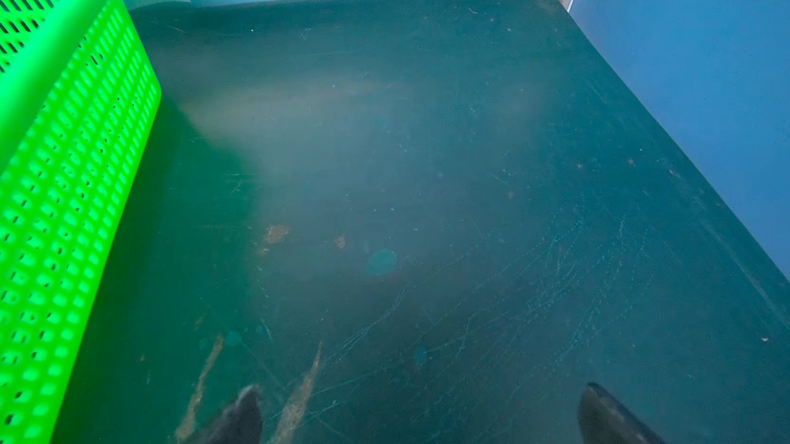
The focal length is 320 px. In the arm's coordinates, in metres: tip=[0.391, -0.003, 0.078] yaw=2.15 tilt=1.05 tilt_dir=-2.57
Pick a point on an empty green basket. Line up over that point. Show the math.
Empty green basket: at (52, 207)
Spot straight below the gripper: (405, 424)
Offset right in the picture ~ -0.172 m
Offset up in the picture ~ 0.084 m
Picture right, in the arm's axes = (cos(yaw), sin(yaw)) = (cos(2.15), sin(2.15)) = (-0.547, 0.837)
Picture up, in the arm's axes = (-sin(yaw), cos(yaw)) = (-0.837, -0.547)
Move = offset right * picture right + offset up * picture up = -0.172 * (-0.547, 0.837) + 0.084 * (-0.837, -0.547) = (0.024, -0.190) m
Goal = tip + move = (0.391, -0.003) + (0.024, -0.190) = (0.415, -0.193) m
Distance to move = sqrt(0.024**2 + (-0.190)**2) = 0.192 m
Lined up before moving (within 0.02 m)? 0.192 >= 0.02, so no
